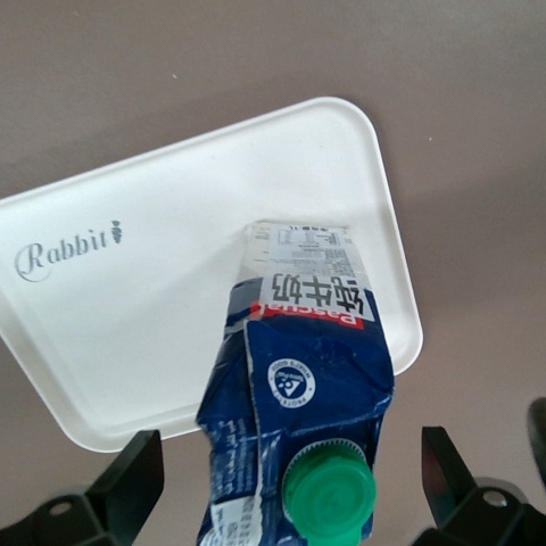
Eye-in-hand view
If the gripper were to line up with the green cap at (x=330, y=488), would it shift left or right? Use a full sentence. Relative to my fingers, the green cap at (x=330, y=488) is on my right.
At what distance from the camera does the green cap at (x=330, y=488) appear? Use a full sentence. The scene depth at the green cap at (x=330, y=488) is 5.5 inches.
In the picture from the camera on the wrist, what's the up/down difference between the green cap at (x=330, y=488) and the gripper's direction line? Use a full sentence. Looking through the wrist camera, the vertical separation between the gripper's forward line and the green cap at (x=330, y=488) is 0.2 inches down.
